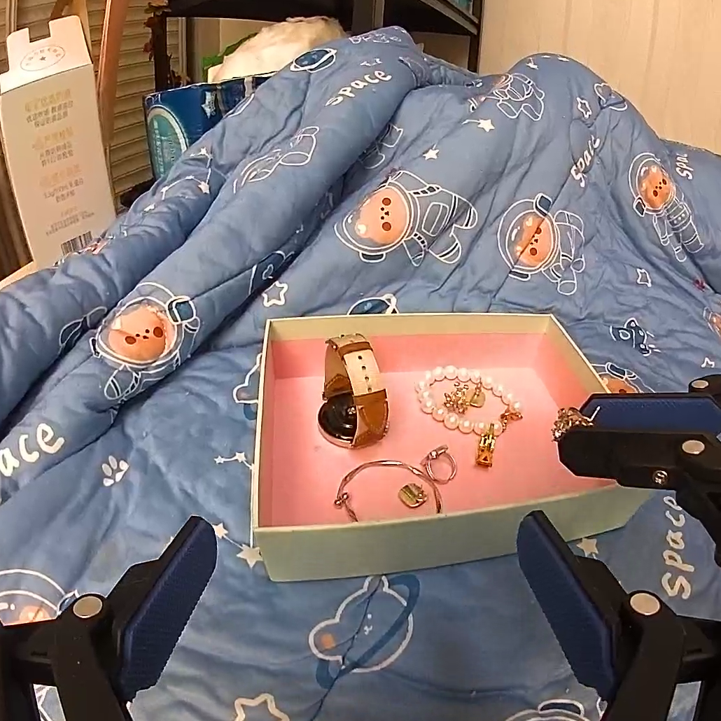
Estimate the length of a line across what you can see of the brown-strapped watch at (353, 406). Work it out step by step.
True size ≈ 6.4 cm
Endpoints: (353, 334), (353, 448)
Size in pixels = 448 - 334 = 114 px
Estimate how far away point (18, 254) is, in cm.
81.6
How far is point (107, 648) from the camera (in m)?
0.061
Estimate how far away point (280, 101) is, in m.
0.340
